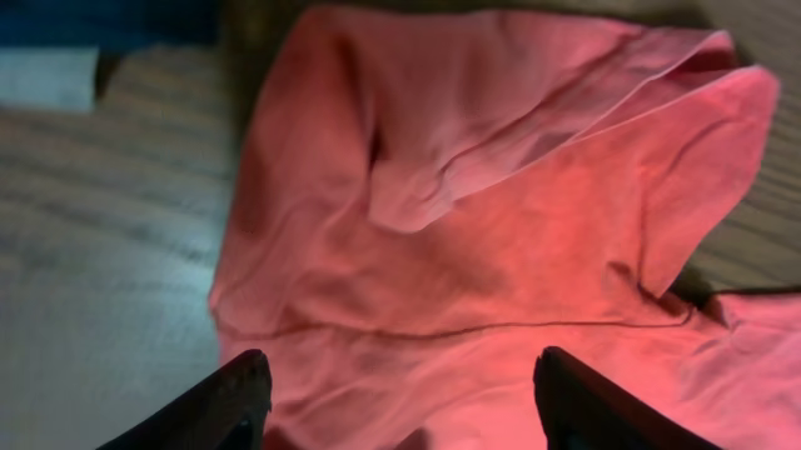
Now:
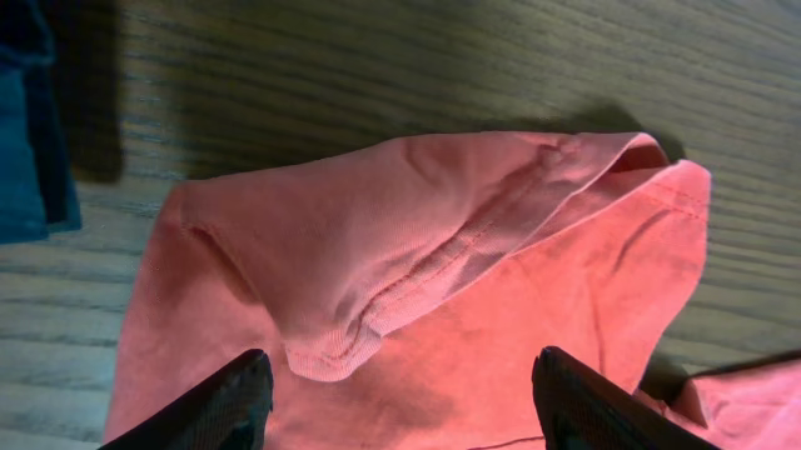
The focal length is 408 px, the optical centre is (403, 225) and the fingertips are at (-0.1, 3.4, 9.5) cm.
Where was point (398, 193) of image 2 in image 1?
[489, 60]
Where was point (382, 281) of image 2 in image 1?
[463, 143]
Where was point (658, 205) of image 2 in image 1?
[721, 113]
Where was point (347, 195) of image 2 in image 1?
[446, 52]
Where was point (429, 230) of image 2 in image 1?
[511, 102]
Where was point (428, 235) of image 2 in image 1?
[508, 107]
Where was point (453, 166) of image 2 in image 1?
[539, 45]
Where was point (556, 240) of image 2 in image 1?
[620, 132]
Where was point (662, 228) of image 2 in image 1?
[721, 136]
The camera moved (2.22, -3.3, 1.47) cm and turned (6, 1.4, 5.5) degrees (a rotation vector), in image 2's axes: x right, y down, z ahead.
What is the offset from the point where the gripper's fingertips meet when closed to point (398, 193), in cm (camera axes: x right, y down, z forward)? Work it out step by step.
In image 1: (489, 60)
Lens distortion: small
With the camera's turn undone = (489, 60) rotated by (-6, -1.4, -5.5) degrees = (462, 102)
Disparity in y = 102 - 193 = -91 px
Pixels from centre = 102 - 225 = -123 px
Depth = (focal length * move down - pixels from centre * move ahead) / disparity = (408 * (-3.3) - (-123) * 1.47) / (-91) = (-1346.4 - (-180.81)) / (-91) = -1165.59 / (-91) = 12.8 cm
Right of the camera = (x - centre x) * depth / focal length = (398 - 403) * 12.8 / 408 = -0.2 cm
Down from the camera = (y - centre y) * depth / focal length = (193 - 225) * 12.8 / 408 = -1.0 cm
Offset = (right, down, depth) - fingertips = (-0.2, -1.0, 12.8) - (-0.1, 3.4, 9.5) = (-0.1, -4.4, 3.3) cm
Between the fingers? no
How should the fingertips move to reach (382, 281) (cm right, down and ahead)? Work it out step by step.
In image 1: (463, 143)
Lens distortion: small
With the camera's turn undone = (463, 143) rotated by (-6, -1.4, -5.5) degrees = (446, 182)
Disparity in y = 182 - 281 = -99 px
Pixels from centre = 182 - 225 = -43 px
Depth = (focal length * move down - pixels from centre * move ahead) / disparity = (408 * (-3.3) - (-43) * 1.47) / (-99) = (-1346.4 - (-63.21)) / (-99) = -1283.19 / (-99) = 13.0 cm
Right of the camera = (x - centre x) * depth / focal length = (382 - 403) * 13.0 / 408 = -0.7 cm
Down from the camera = (y - centre y) * depth / focal length = (281 - 225) * 13.0 / 408 = 1.8 cm
Offset = (right, down, depth) - fingertips = (-0.7, 1.8, 13.0) - (-0.1, 3.4, 9.5) = (-0.6, -1.6, 3.5) cm
Between the fingers? no
